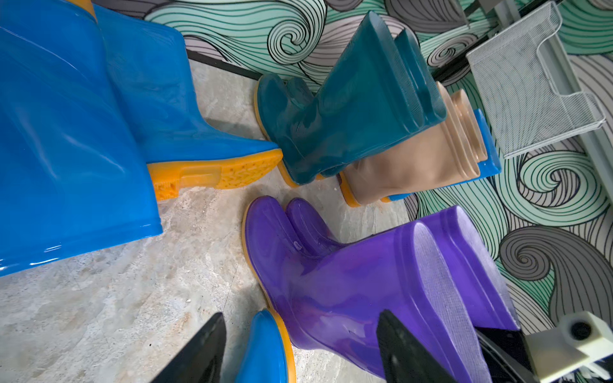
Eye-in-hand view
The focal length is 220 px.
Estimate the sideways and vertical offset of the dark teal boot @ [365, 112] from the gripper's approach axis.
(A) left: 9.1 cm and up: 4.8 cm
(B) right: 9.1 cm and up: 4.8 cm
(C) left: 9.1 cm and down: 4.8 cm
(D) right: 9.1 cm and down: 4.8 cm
(B)
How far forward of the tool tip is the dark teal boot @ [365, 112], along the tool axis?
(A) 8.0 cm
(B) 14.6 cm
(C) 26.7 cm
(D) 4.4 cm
(C)
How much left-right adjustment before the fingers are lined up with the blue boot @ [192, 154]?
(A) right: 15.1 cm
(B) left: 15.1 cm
(B)
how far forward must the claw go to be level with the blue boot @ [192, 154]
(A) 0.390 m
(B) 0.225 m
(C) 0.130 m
(B)
